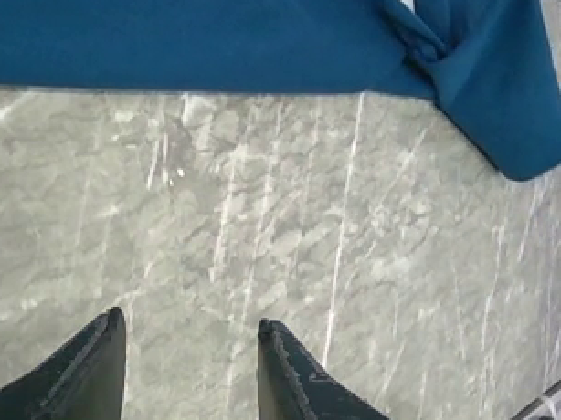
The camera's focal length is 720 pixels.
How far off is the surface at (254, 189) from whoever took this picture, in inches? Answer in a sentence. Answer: It's about 15.9 inches away.
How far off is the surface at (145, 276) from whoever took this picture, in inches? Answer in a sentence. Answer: It's about 13.4 inches away.
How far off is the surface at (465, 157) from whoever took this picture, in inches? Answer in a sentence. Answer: It's about 23.4 inches away.
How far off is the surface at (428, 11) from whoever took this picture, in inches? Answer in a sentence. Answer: It's about 20.8 inches away.
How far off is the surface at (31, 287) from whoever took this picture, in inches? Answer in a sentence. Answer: It's about 11.6 inches away.
